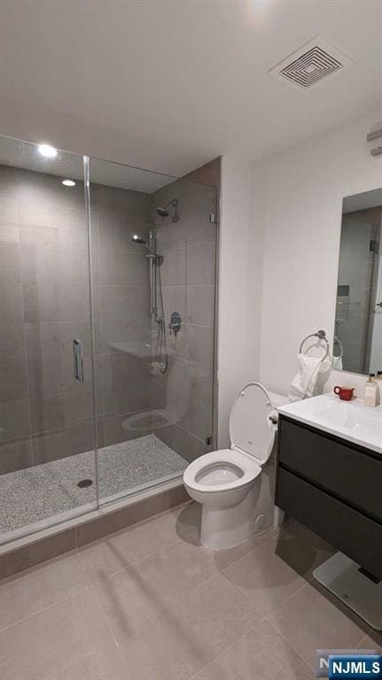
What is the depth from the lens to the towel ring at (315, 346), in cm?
203.7
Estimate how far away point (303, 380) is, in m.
1.986
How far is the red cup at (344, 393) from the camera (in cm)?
183.2
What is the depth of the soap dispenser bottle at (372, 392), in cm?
173.4
